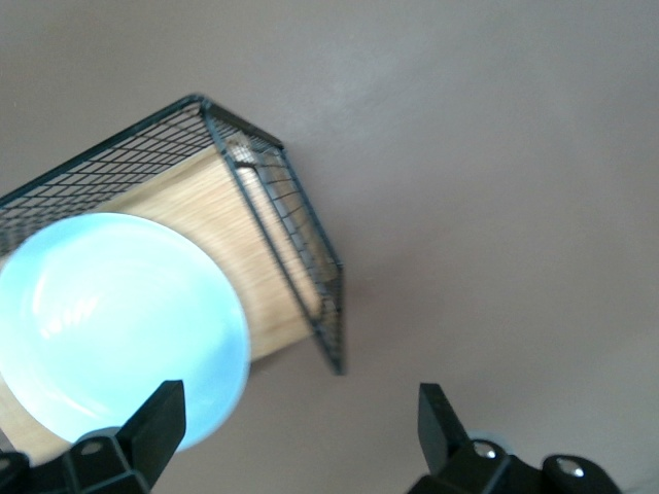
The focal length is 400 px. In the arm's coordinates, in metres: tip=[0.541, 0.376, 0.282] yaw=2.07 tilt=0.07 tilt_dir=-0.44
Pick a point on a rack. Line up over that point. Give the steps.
Rack: at (277, 205)
Spot straight below the gripper: (321, 323)
Error right in the picture ≈ -0.031 m
Error up in the picture ≈ 0.071 m
Picture right, in the arm's axes = (cos(yaw), sin(yaw)) = (cos(2.07), sin(2.07)) = (-0.479, 0.878)
Picture up, in the arm's axes = (-sin(yaw), cos(yaw)) = (-0.878, -0.479)
Move = error right × picture right + error up × picture up = -0.031 × (-0.479, 0.878) + 0.071 × (-0.878, -0.479) = (-0.047, -0.061) m
New position = tip + move = (0.541, 0.376) + (-0.047, -0.061) = (0.494, 0.315) m
Length of the move = √((-0.047)² + (-0.061)²) = 0.077 m
Lined up before moving (within 0.02 m)? 0.077 ≥ 0.02, so no
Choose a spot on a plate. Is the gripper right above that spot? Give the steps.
Plate: at (114, 319)
Spot straight below the gripper: (321, 323)
Error right in the picture ≈ -0.148 m
Error up in the picture ≈ -0.006 m
Picture right, in the arm's axes = (cos(yaw), sin(yaw)) = (cos(2.07), sin(2.07)) = (-0.479, 0.878)
Picture up, in the arm's axes = (-sin(yaw), cos(yaw)) = (-0.878, -0.479)
Move = error right × picture right + error up × picture up = -0.148 × (-0.479, 0.878) + (-0.006) × (-0.878, -0.479) = (0.076, -0.127) m
New position = tip + move = (0.541, 0.376) + (0.076, -0.127) = (0.617, 0.249) m
Length of the move = √(0.076² + (-0.127)²) = 0.148 m
Lined up (within 0.02 m)? 0.148 ≥ 0.02, so no
